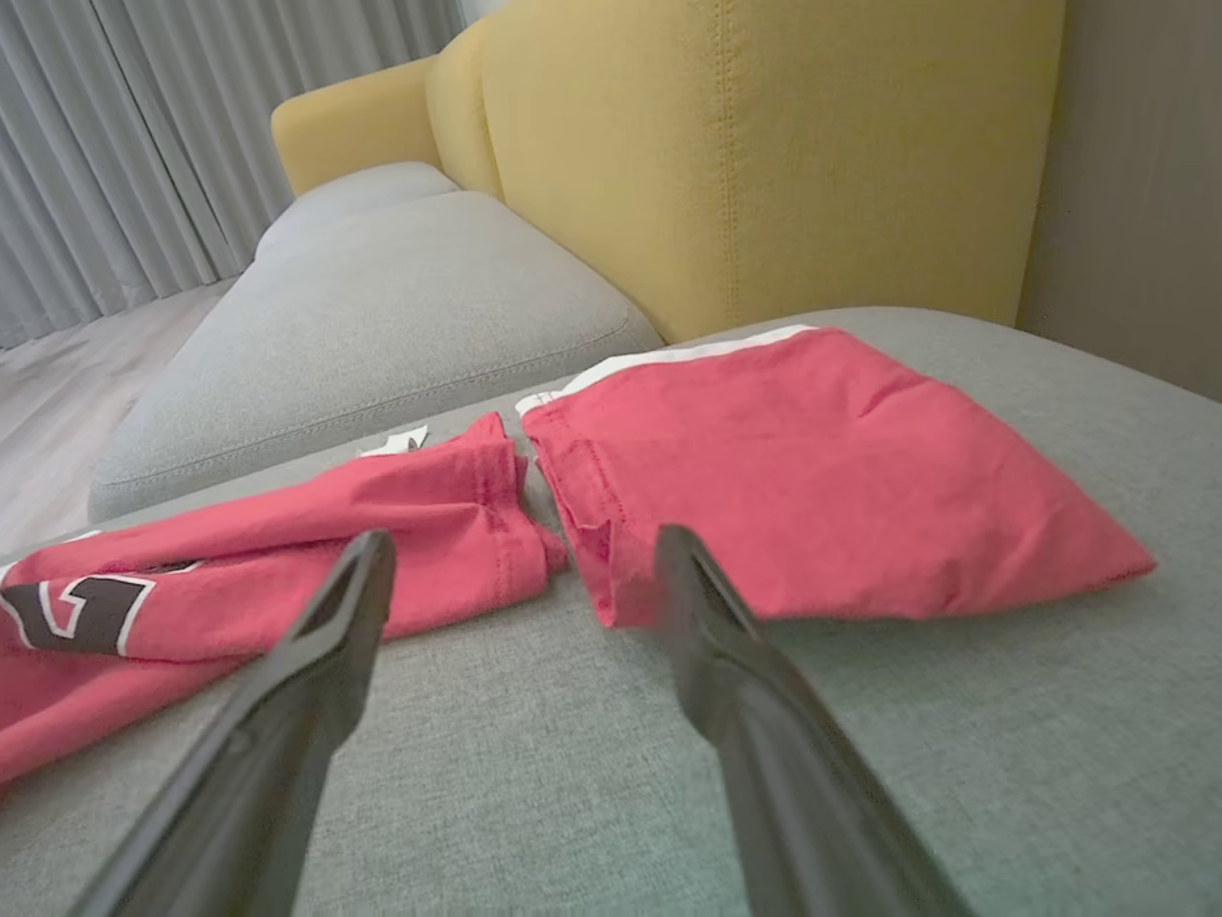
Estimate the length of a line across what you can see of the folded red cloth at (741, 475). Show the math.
Real span ~ 15.6 cm
Edge pixels: (547, 481), (1055, 466)
Span in pixels = sqrt((1055 - 547)**2 + (481 - 466)**2) = 508 px
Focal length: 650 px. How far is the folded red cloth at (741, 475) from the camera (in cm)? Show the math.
Distance = focal length * real span / span in pixels = 650 * 15.6 / 508 = 20.0 cm
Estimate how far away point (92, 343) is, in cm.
276.8
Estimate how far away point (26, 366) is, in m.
2.73
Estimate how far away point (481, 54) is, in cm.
136.5
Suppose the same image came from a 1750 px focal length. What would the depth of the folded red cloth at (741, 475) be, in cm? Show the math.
Distance = focal length * real span / span in pixels = 1750 * 15.6 / 508 = 53.7 cm
